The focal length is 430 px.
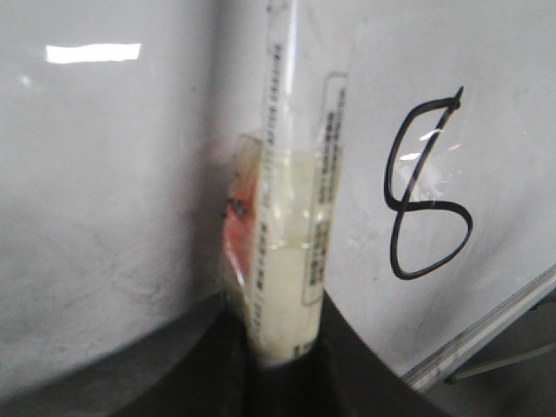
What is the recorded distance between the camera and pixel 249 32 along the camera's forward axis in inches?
3.84

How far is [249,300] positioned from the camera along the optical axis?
8.7 centimetres

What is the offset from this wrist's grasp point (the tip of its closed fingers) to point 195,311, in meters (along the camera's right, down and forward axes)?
(-0.022, 0.000, 0.002)

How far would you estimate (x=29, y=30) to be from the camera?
0.241 ft

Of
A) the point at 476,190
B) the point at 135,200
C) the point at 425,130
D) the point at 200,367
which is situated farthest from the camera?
the point at 476,190

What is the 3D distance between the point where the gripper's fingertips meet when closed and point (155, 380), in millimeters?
38

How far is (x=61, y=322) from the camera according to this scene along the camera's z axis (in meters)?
0.096

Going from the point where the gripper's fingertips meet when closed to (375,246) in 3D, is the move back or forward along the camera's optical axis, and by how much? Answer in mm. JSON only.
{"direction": "forward", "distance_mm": 43}

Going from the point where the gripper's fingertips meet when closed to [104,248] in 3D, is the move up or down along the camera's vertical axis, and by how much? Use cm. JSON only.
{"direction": "up", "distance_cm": 2.0}

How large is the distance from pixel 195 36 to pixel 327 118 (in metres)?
0.036

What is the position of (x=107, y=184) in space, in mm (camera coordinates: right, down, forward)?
(-36, -1, 91)

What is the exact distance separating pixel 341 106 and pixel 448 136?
0.099 metres

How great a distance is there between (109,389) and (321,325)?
2.40 inches

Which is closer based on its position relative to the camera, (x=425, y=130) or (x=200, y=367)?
(x=200, y=367)

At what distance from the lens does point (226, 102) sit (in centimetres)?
10.0

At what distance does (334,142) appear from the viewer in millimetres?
78

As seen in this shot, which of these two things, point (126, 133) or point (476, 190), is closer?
point (126, 133)

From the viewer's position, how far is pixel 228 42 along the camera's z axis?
0.095 meters

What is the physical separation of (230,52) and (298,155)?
35 millimetres

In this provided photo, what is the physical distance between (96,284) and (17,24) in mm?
55

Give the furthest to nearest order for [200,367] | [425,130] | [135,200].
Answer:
[425,130] → [135,200] → [200,367]

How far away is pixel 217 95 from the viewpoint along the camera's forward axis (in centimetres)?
9.9

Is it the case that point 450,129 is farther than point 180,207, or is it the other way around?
point 450,129

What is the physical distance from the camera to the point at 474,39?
149mm

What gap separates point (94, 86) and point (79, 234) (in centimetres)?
3.1

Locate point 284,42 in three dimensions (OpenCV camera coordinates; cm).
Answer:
(0.1, -2.6, 7.4)

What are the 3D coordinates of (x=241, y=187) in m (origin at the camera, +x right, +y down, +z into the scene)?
(-0.008, -0.001, 0.094)
